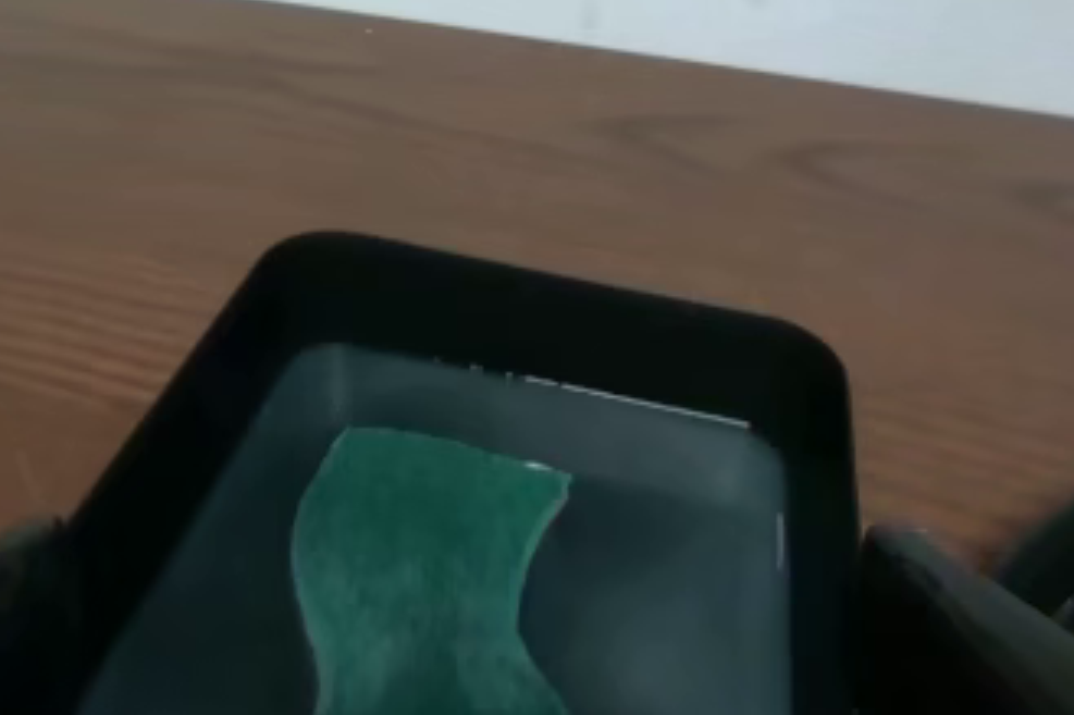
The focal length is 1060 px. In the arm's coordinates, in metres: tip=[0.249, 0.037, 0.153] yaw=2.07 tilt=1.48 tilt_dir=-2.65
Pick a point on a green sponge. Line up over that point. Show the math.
Green sponge: pixel (426, 510)
Going straight down, the gripper lands: below the image
Gap right in the image ≈ 0.001 m
Gap up in the image ≈ 0.130 m
Image right, in the arm's axes = (cos(yaw), sin(yaw)) = (cos(2.07), sin(2.07)) = (-0.479, 0.878)
Image up, in the arm's axes = (-sin(yaw), cos(yaw)) = (-0.878, -0.479)
Move = gap right × image right + gap up × image up = 0.001 × (-0.479, 0.878) + 0.130 × (-0.878, -0.479) = (-0.115, -0.061) m
Target = tip + move = (0.249, 0.037) + (-0.115, -0.061) = (0.134, -0.024) m
Distance to move = √((-0.115)² + (-0.061)²) = 0.130 m
Lined up to begin with (within 0.02 m)? 0.130 ≥ 0.02, so no
